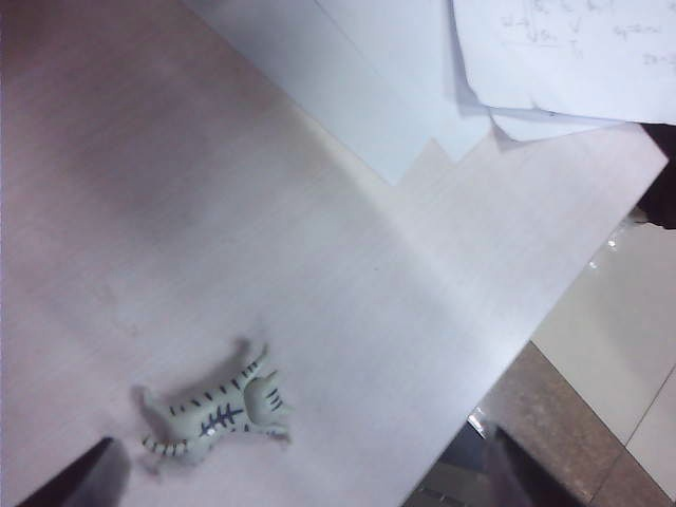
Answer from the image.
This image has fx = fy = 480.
Q: What depth does the camera see the striped doll at [217, 412] at? Measure in metres.
A: 0.185
Q: State whether the striped doll at [217, 412] appears left or right of the gripper.
A: left
